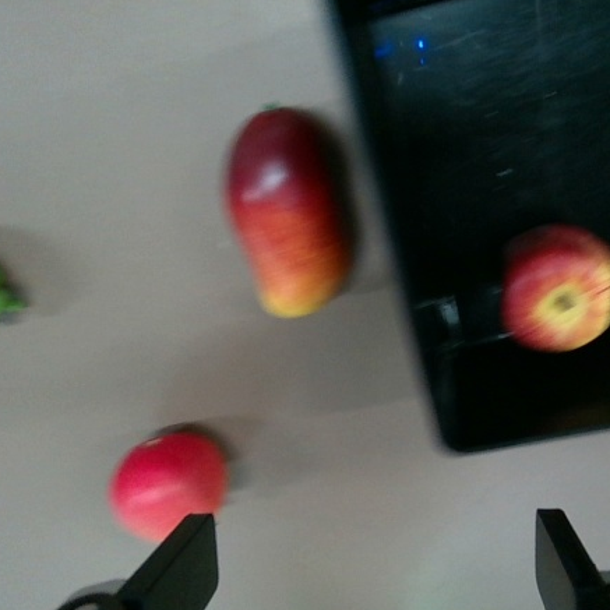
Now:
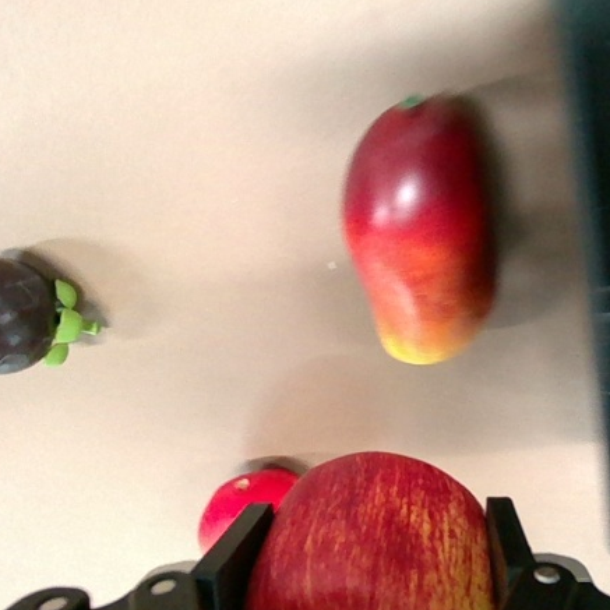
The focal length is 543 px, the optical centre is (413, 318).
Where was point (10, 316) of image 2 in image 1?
out of view
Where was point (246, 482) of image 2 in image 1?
[155, 441]
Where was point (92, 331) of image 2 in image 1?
[15, 307]
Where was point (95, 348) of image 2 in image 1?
[15, 327]
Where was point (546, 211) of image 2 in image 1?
hidden
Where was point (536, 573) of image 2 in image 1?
on the gripper
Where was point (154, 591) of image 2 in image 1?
on the gripper
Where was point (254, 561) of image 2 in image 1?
on the gripper
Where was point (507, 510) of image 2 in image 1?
on the gripper
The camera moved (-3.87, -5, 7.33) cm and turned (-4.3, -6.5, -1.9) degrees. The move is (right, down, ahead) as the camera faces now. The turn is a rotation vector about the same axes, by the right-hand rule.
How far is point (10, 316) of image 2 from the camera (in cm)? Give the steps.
Match in image 1: out of view, so can't triangulate
Estimated depth ≈ 27.4 cm
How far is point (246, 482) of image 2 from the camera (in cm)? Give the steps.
Match in image 1: (155, 441)
Lens distortion: small
With the camera's turn undone = (155, 441) rotated by (4.3, 6.5, 1.9) degrees = (227, 387)
Disparity in y = 387 - 482 = -95 px
Pixels from centre = 387 - 318 = 69 px
Depth = (focal length · move down - pixels from centre · move ahead) / disparity = (543 · (-5) - 69 · 7.33) / (-95) = (-2715 - 505.77) / (-95) = -3220.77 / (-95) = 33.9 cm
